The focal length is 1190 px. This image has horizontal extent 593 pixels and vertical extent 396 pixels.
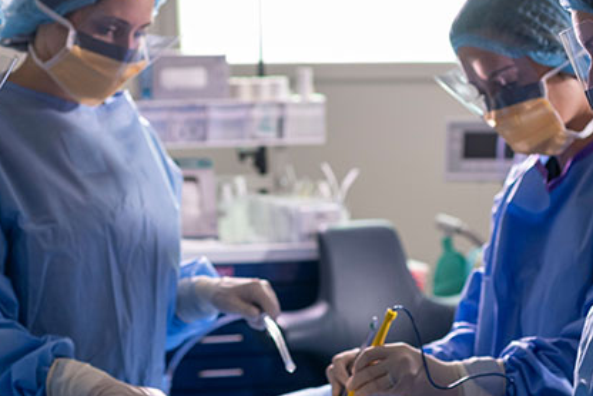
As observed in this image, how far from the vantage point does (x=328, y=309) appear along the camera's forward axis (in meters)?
2.88

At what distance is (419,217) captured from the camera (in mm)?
4366

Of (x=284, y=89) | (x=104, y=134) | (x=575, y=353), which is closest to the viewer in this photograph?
(x=575, y=353)

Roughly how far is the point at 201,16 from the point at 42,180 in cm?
252

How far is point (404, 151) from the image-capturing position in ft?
14.2

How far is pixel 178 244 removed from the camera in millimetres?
2164

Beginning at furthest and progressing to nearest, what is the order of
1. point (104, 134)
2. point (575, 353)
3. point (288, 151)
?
1. point (288, 151)
2. point (104, 134)
3. point (575, 353)

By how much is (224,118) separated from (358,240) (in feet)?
1.72

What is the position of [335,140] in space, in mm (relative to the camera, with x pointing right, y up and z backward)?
(141, 206, -4326)

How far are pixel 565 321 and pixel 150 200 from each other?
2.45ft

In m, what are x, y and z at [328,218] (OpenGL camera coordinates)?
(0.08, -0.05, -3.08)

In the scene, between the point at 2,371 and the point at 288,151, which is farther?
the point at 288,151

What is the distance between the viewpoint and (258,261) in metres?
3.08

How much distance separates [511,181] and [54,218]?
29.9 inches

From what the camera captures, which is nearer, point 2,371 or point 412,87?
point 2,371

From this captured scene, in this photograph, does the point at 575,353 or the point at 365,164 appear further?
the point at 365,164

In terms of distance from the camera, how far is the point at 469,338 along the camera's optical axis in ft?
6.81

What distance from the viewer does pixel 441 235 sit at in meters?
4.35

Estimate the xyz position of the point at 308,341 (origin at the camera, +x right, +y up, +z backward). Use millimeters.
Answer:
(29, -342, -2834)

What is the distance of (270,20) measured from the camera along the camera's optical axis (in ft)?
14.6

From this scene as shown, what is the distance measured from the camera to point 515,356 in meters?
1.74

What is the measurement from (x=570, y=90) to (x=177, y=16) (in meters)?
2.63

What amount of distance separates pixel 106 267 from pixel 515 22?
30.3 inches
